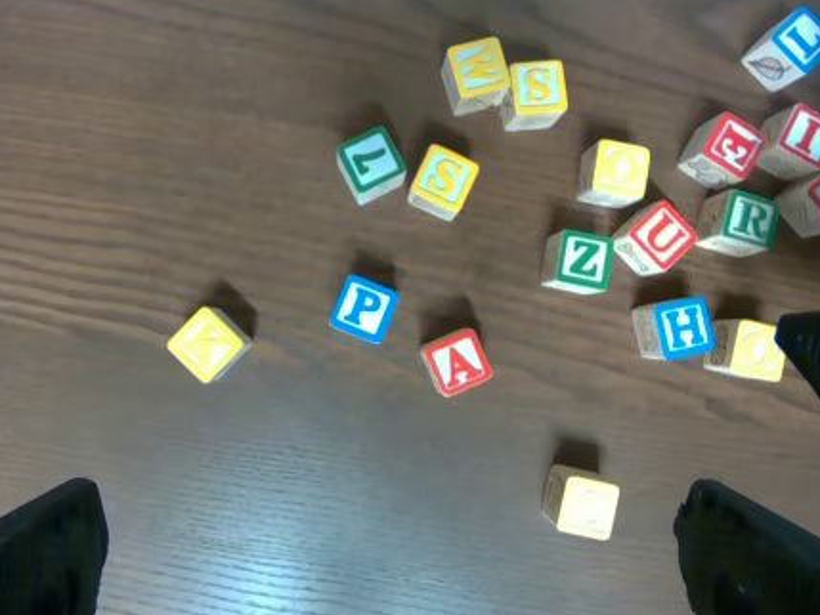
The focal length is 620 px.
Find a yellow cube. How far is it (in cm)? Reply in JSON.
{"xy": [444, 180], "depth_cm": 34.2}
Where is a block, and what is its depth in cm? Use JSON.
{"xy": [792, 48], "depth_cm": 35.5}
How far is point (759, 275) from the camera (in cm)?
37.7
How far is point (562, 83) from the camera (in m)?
0.35
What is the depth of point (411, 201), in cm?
36.4
